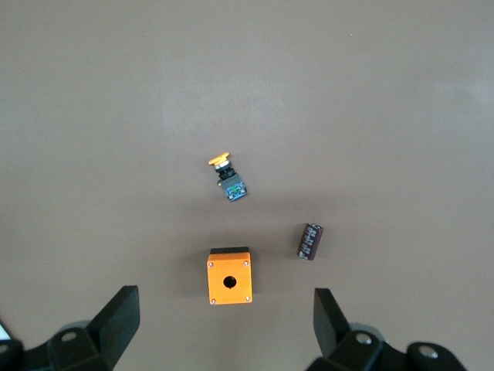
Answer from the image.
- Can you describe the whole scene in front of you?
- A few small parts lie spread out on a plain grey surface: a component with a yellow cap, a dark cylindrical piece with light markings, and an orange box with a round hole in it. Two black gripper fingers reach in from the bottom corners, and neither is holding anything.
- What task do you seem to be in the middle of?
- Possibly assembling a push-button box.
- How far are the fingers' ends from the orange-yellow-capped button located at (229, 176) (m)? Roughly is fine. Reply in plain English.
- 0.36 m away.
